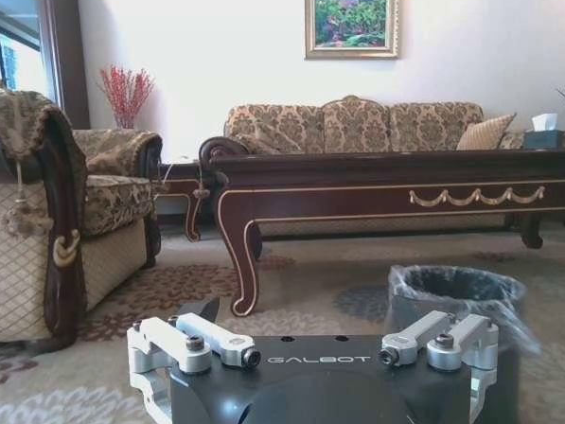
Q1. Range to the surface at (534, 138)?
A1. 154.0 centimeters

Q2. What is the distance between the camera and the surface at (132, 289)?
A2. 148.1 centimeters

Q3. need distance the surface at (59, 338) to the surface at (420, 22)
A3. 334.2 centimeters

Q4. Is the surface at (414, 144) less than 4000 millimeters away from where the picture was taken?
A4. Yes

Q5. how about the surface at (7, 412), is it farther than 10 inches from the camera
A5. Yes

